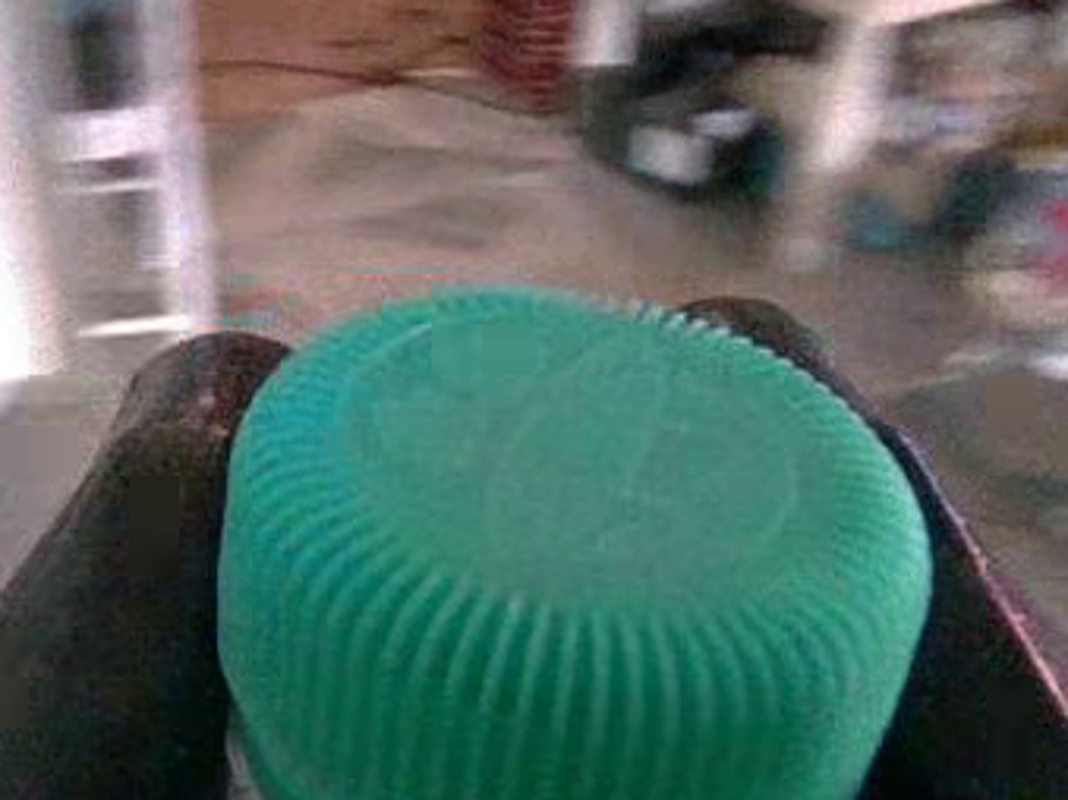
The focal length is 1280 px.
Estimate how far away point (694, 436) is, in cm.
6.5
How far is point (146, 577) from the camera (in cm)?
6.2
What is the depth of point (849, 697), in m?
0.057
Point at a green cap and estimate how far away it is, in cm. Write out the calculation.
Position in the image: (574, 568)
Endpoints: (223, 581), (898, 690)
Size in pixels = √((898 − 223)² + (690 − 581)²) = 684 px
True size ≈ 3.2 cm
Depth = focal length × true size / size in pixels = 1280 × 3.2 / 684 = 6.0 cm
